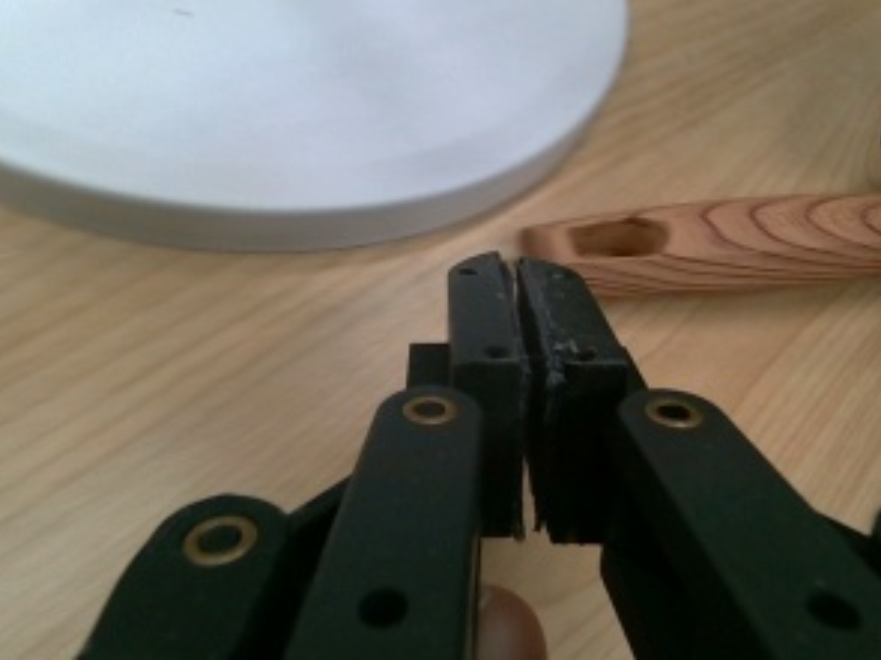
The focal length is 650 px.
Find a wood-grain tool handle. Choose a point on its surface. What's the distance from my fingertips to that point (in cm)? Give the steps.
Where the fingertips would meet: at (502, 313), depth: about 11.2 cm
Wood-grain tool handle: at (727, 246), depth: about 13.4 cm
Ahead = object depth - fingertip depth = 13.4 - 11.2 = 2.2 cm
Right of the fingertips: about 4.8 cm
Down from the fingertips: about -1.3 cm
Total distance = sqrt(ahead^2 + right^2 + down^2) = sqrt(2.2^2 + 4.8^2 + (-1.3)^2) = 5.4 cm
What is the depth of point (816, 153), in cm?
18.9
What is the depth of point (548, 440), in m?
0.073
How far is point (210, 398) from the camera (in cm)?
10.8
